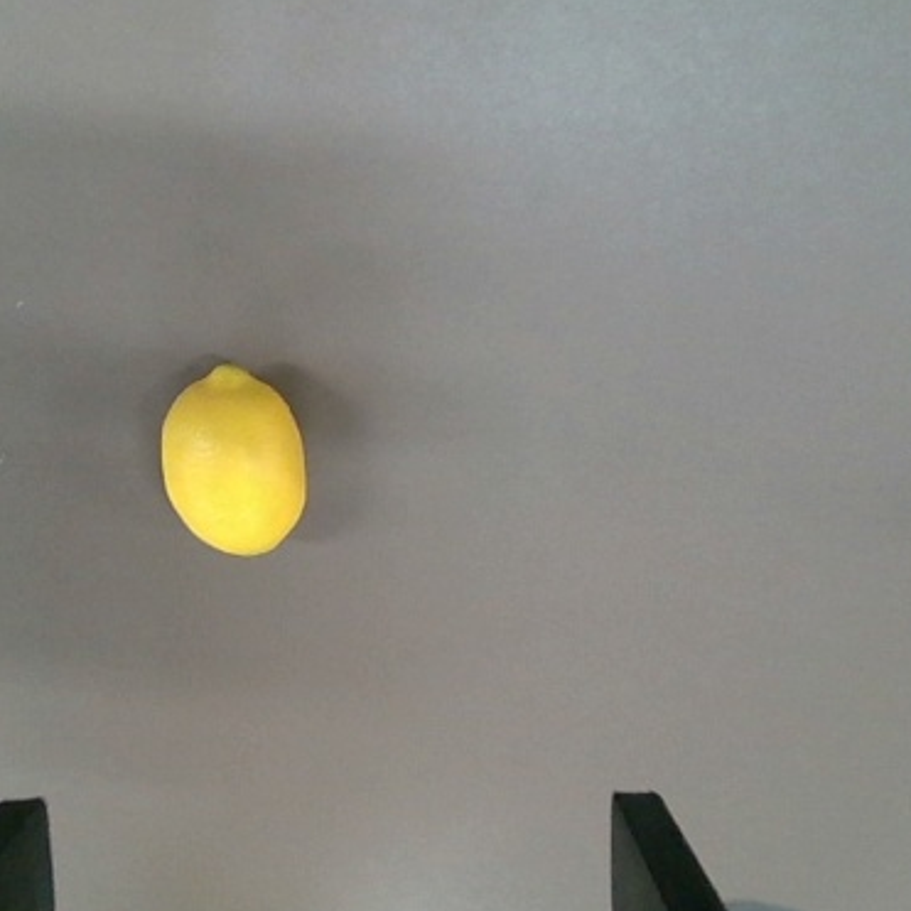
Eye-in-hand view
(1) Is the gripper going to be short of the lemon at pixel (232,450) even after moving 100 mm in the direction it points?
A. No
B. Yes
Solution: B
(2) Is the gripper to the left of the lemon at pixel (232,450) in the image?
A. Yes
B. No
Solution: B
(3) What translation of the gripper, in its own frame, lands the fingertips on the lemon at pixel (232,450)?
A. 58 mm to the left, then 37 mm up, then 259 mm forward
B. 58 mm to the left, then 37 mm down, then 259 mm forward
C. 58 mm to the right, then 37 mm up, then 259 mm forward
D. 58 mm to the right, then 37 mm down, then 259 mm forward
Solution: A
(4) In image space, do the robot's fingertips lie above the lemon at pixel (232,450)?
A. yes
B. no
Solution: B
